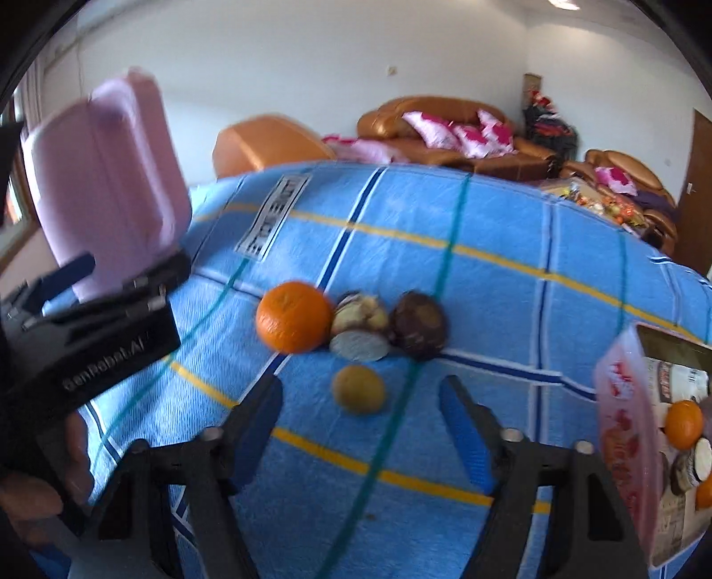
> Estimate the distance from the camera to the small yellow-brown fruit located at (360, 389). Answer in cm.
12.8
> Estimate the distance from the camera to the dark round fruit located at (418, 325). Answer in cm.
14.5
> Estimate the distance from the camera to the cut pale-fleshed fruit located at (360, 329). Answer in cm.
13.9
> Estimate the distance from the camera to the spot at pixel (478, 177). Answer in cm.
20.4
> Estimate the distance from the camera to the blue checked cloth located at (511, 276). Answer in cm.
17.2
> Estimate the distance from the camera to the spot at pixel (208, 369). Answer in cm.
15.3
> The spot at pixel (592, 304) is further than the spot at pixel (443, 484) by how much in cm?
4.7
